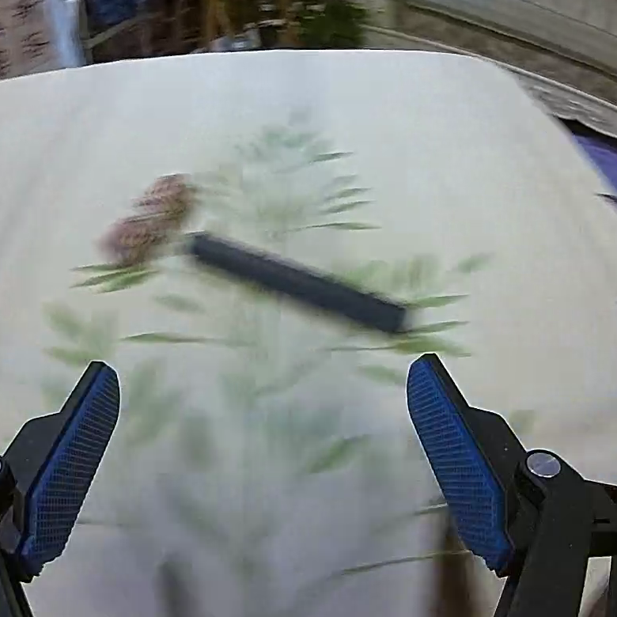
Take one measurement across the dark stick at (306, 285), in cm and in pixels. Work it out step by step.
True span ≈ 9.5 cm
Endpoints: (187, 239), (404, 324)
Span in pixels = sqrt((404 - 187)^2 + (324 - 239)^2) = 233 px
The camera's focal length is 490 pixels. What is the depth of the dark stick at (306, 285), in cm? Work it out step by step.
Distance = focal length * true span / span in pixels = 490 * 9.5 / 233 = 20.0 cm
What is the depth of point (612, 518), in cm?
5.9
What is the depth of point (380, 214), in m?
0.223
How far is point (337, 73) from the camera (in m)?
0.331
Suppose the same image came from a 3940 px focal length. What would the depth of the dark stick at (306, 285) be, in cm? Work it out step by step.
Distance = focal length * true span / span in pixels = 3940 * 9.5 / 233 = 160.6 cm
